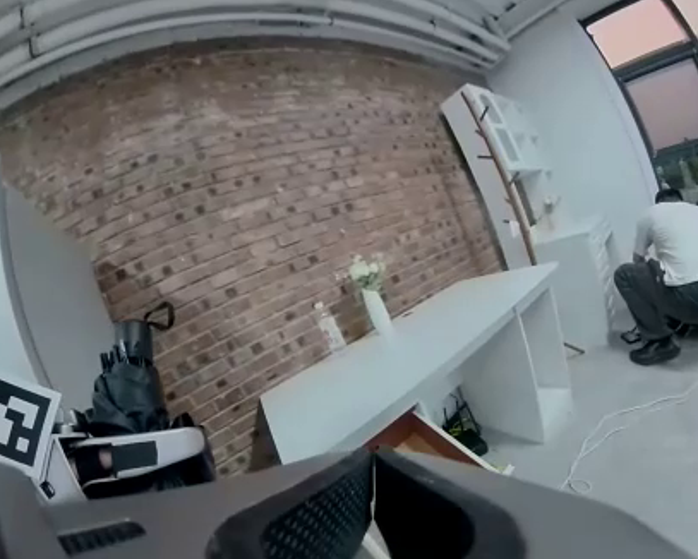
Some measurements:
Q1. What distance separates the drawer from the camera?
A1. It's about 60.1 centimetres away.

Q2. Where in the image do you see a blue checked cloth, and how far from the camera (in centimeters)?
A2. I can't find the blue checked cloth in this picture.

